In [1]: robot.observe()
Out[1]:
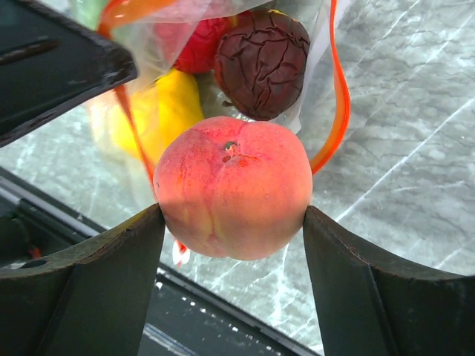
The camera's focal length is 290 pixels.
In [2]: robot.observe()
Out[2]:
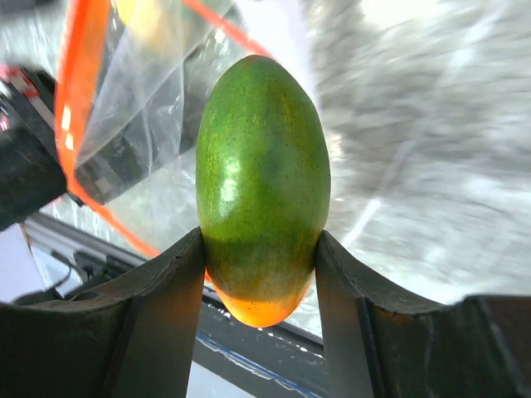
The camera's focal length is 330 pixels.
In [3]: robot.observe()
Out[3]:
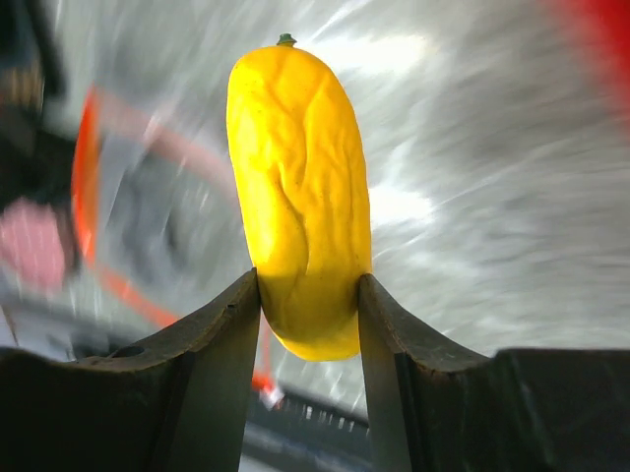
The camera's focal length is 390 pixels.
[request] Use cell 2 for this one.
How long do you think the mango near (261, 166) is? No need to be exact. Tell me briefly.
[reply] At full length, the mango near (261, 166) measures close to 0.11 meters.
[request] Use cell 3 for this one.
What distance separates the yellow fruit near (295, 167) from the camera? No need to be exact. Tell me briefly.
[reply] The depth of the yellow fruit near (295, 167) is 0.12 meters.
